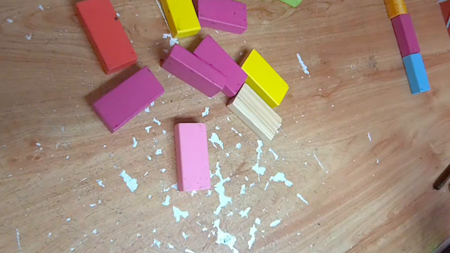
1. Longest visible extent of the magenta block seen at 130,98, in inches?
My estimate is 2.4 inches.
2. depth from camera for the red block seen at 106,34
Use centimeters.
I'd say 26.8 centimeters.
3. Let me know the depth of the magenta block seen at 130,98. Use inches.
Roughly 10.6 inches.
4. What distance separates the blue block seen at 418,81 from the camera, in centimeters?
I'd say 46.6 centimeters.
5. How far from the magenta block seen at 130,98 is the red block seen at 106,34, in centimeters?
I'd say 5.7 centimeters.
